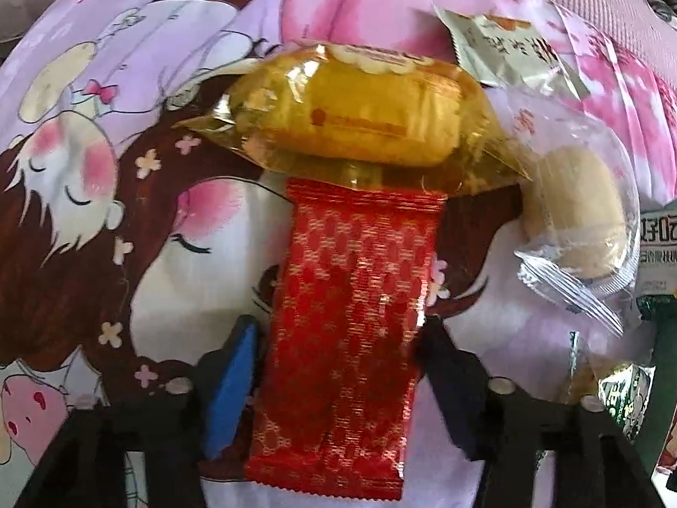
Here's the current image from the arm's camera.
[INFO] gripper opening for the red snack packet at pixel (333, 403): 2 inches
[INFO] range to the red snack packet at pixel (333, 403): 4 inches
